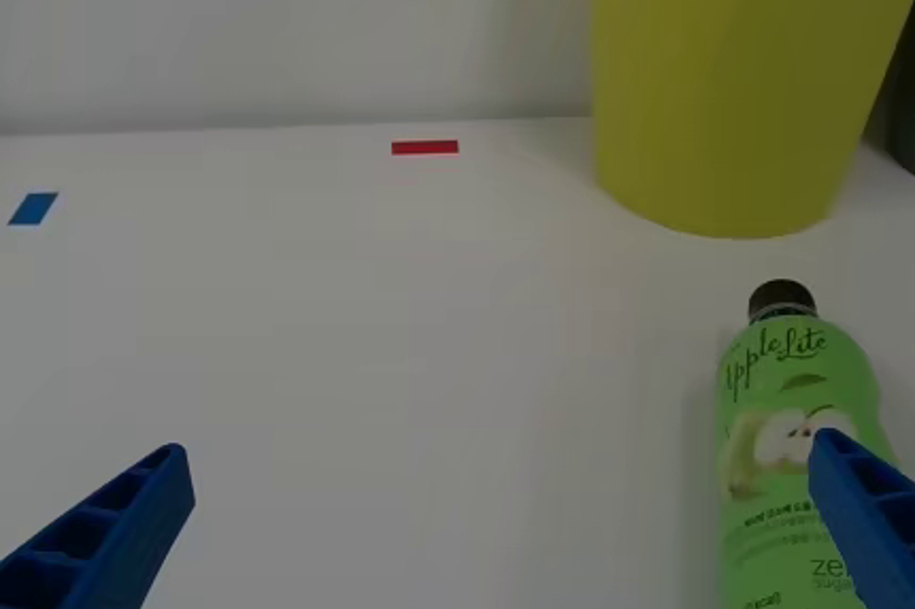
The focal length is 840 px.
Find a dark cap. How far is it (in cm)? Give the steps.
Location: (771, 297)
Opposite edges: (750, 301), (809, 295)
Size in the image = sqrt((809 - 750)^2 + (301 - 295)^2) = 59 px
Real size: about 2.6 cm
Distance = focal length * real size / size in the image = 840 * 2.6 / 59 = 37.0 cm
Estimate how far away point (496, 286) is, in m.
0.454
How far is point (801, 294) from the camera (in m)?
0.380
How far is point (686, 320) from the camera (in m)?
0.432
